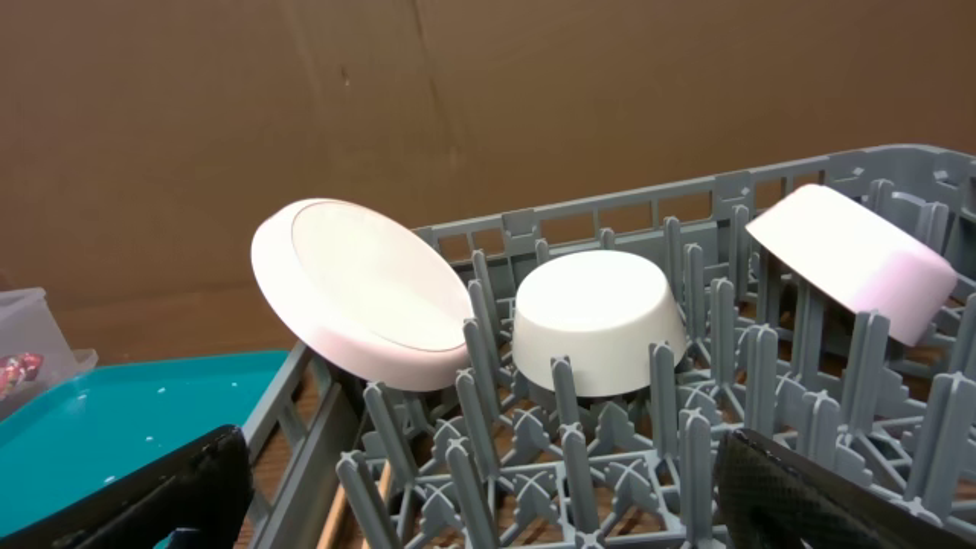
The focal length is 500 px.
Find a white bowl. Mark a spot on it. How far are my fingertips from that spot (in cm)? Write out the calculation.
Where the fingertips would meet: pixel (482, 453), depth ≈ 9.5 cm
White bowl: pixel (595, 302), depth ≈ 30.9 cm
Ahead = object depth - fingertip depth = 30.9 - 9.5 = 21.4 cm
Right of the fingertips ≈ 7.0 cm
Down from the fingertips ≈ -1.6 cm
Distance = √(ahead² + right² + down²) = √(21.4² + 7.0² + (-1.6)²) = 22.6 cm
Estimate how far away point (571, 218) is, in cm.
46.9
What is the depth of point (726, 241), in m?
0.450
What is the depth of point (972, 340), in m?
0.249
